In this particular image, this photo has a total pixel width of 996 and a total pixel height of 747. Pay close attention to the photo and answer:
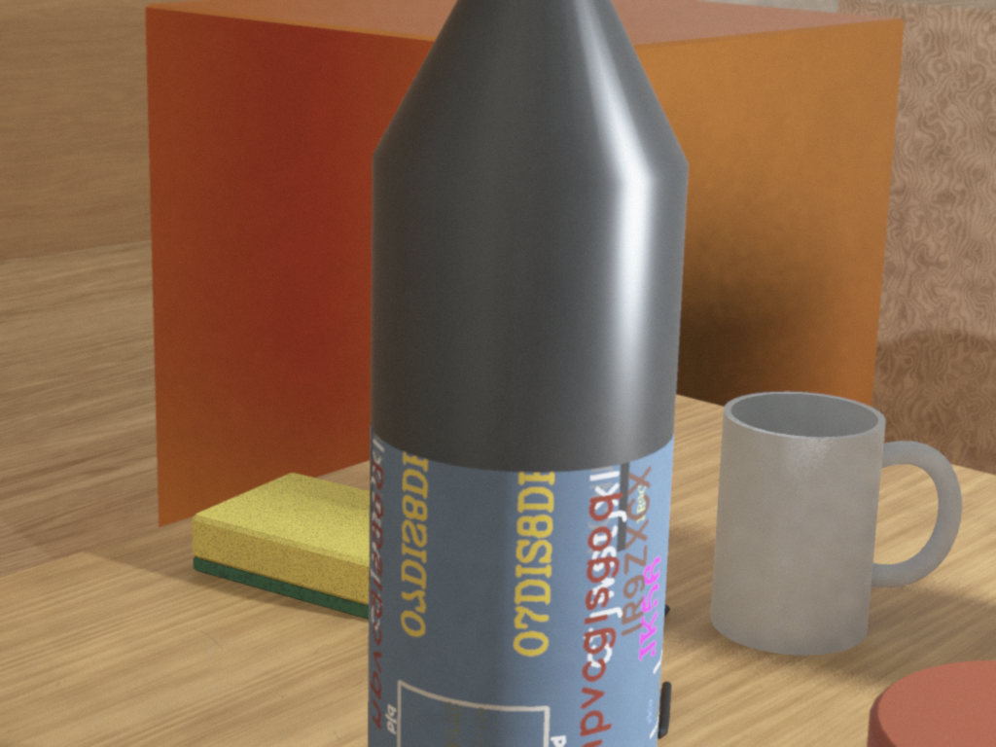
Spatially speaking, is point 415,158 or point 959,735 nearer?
point 959,735

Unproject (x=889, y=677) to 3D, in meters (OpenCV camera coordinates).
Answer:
(0.157, 0.122, 0.738)

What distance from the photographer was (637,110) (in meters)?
0.489

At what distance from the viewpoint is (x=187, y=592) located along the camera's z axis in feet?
2.633

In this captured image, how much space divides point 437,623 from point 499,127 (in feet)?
0.455

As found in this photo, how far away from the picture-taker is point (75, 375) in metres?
3.291

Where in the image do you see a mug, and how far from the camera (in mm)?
(811, 520), 740 mm

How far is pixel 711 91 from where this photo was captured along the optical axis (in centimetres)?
181.9

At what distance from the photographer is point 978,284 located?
274.4cm

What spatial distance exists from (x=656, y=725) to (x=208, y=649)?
0.258 metres

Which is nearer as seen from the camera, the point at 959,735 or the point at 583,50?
the point at 959,735

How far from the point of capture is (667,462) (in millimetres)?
523

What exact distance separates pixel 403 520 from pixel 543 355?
0.216 ft

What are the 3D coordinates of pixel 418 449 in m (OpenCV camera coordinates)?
(-0.022, 0.021, 0.502)

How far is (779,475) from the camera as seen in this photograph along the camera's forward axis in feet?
2.421

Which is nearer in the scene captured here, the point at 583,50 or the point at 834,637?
the point at 583,50

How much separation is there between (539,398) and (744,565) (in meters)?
0.293

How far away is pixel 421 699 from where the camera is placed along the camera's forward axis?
52.1 centimetres
